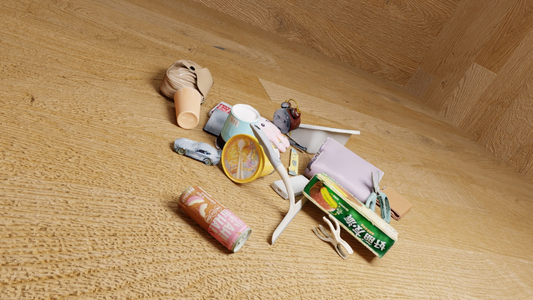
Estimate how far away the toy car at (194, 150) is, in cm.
94.6
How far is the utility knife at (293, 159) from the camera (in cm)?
115.6
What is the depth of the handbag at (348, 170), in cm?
111.3
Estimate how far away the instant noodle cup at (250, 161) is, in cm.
95.5
